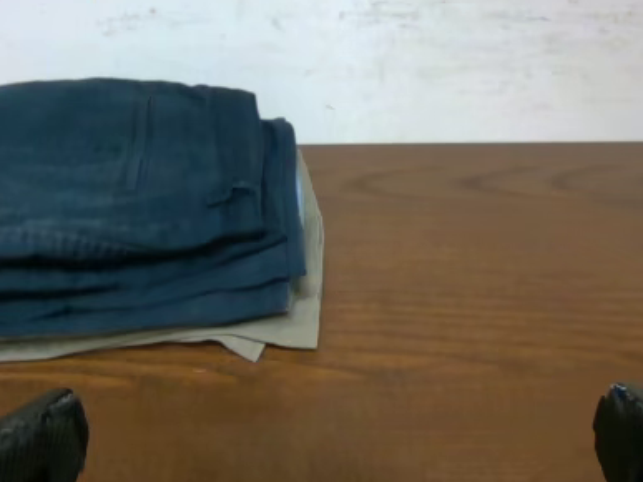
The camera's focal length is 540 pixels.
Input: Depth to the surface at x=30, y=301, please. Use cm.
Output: The surface at x=30, y=301 is at a depth of 30.6 cm.
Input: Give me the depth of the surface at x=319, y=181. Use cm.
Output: The distance from the camera to the surface at x=319, y=181 is 53.0 cm.
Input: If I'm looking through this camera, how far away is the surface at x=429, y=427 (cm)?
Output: The distance from the camera to the surface at x=429, y=427 is 29.1 cm.
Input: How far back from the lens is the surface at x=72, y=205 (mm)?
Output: The estimated depth of the surface at x=72, y=205 from the camera is 327 mm.
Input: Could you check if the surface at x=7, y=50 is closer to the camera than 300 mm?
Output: no
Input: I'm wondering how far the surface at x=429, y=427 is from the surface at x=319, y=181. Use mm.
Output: The 3D distance between the surface at x=319, y=181 and the surface at x=429, y=427 comes to 294 mm.
